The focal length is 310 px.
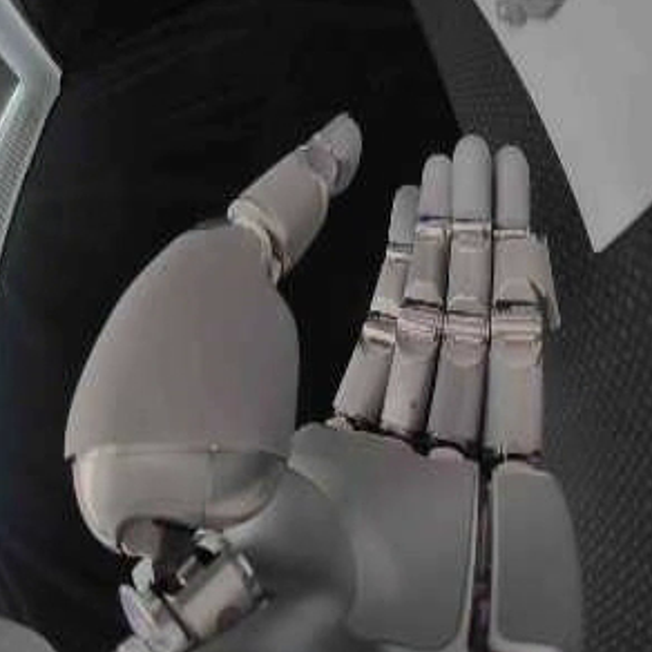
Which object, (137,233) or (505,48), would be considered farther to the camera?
(137,233)

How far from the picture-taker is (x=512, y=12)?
5.38 inches

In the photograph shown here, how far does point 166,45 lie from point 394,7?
3.185 feet

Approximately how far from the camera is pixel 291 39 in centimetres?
87.7

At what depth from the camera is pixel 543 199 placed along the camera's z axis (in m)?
0.185

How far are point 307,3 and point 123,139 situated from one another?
84.0 cm

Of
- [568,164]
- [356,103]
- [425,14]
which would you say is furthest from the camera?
[356,103]

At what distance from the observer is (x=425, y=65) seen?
79.8cm

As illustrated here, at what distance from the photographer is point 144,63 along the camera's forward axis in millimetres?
984

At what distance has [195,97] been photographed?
90.2cm

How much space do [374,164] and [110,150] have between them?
40.00 inches

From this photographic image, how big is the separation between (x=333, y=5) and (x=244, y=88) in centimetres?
44.1

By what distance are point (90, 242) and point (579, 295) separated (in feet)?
4.145

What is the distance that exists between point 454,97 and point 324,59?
759 mm

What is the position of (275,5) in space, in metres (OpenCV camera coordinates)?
(-0.197, -0.994, 0.914)

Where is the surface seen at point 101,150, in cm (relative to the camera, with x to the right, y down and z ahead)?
(-91.4, -52.7, 94.9)

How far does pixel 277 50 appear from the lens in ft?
2.881

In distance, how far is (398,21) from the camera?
0.832m

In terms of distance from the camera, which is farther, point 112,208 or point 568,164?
point 112,208

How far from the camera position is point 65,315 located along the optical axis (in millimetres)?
865

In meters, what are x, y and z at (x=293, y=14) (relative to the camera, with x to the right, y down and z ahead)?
(-0.120, -0.925, 0.894)

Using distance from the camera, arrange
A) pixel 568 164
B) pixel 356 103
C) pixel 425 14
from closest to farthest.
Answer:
pixel 568 164, pixel 425 14, pixel 356 103

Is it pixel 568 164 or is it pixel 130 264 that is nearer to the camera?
pixel 568 164
